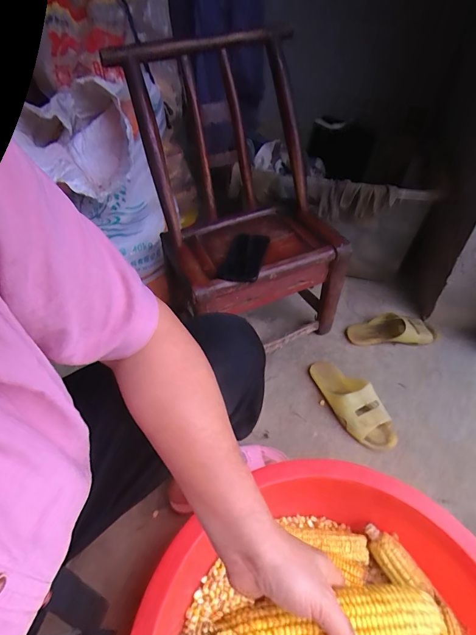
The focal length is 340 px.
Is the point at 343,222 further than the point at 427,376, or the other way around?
the point at 343,222

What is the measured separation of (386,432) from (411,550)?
0.747 ft

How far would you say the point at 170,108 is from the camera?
3.349 ft

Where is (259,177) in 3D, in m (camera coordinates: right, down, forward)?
(0.057, -0.367, 0.905)

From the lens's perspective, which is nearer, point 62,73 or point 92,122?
point 92,122

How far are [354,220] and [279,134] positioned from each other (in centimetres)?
35.6

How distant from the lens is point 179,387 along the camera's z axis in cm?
30.4

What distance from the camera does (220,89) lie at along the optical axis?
726 millimetres

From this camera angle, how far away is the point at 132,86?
635mm

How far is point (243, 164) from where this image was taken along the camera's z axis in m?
0.779

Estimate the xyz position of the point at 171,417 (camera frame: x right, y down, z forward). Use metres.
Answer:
(-0.057, 0.086, 0.299)

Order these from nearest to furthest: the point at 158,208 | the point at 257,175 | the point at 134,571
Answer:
the point at 134,571, the point at 158,208, the point at 257,175

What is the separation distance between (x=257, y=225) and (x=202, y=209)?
0.496 metres

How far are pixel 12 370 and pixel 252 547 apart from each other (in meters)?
0.218

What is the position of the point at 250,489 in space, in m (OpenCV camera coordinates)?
(0.011, 0.145, 0.291)

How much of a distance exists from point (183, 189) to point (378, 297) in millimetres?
735

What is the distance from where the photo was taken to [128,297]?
28.0 cm

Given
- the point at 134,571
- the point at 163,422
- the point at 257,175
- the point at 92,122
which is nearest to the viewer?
the point at 163,422

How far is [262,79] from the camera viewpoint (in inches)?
37.59

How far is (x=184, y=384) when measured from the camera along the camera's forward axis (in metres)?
0.305

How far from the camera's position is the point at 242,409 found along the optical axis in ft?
1.308

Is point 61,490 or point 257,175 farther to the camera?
point 257,175

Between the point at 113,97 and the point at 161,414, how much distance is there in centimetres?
63.6
